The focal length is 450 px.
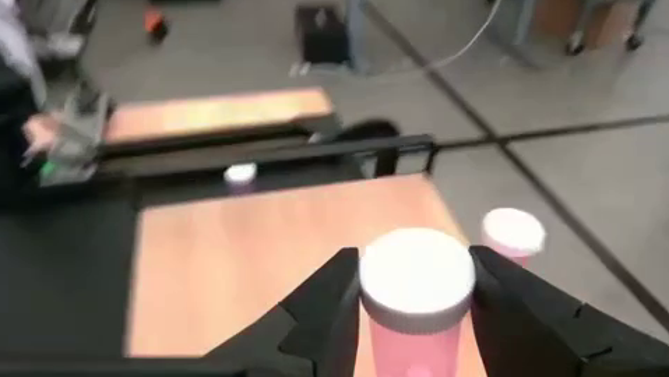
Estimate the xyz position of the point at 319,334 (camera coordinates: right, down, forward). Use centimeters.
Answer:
(-0.2, 2.1, 6.4)

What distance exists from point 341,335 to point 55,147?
570mm

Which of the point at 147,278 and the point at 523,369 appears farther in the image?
the point at 147,278

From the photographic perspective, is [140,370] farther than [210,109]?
No

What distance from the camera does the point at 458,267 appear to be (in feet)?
0.325

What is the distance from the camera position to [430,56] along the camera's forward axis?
2.912 meters

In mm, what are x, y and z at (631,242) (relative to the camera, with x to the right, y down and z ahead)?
(1164, 211, 1673)

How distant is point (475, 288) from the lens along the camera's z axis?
93mm

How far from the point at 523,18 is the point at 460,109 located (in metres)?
1.096

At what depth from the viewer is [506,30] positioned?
324.4 cm

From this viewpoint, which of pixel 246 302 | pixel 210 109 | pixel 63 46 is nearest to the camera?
pixel 246 302

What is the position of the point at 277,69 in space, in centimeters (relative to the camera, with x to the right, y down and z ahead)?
(-32.8, -69.7, 266.5)

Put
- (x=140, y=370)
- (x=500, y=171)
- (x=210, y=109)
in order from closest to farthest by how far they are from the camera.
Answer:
(x=140, y=370)
(x=210, y=109)
(x=500, y=171)

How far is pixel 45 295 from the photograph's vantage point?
0.419 m

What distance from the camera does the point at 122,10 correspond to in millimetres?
3222

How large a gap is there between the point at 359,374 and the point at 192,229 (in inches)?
5.37

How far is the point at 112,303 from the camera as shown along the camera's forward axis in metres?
0.414

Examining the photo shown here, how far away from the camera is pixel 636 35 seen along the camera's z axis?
10.316 feet

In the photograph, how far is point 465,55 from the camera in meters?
2.961

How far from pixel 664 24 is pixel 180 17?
12.918 feet

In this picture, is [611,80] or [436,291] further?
[611,80]

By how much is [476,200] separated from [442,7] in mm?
2424

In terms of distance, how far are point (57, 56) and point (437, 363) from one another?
264.8cm
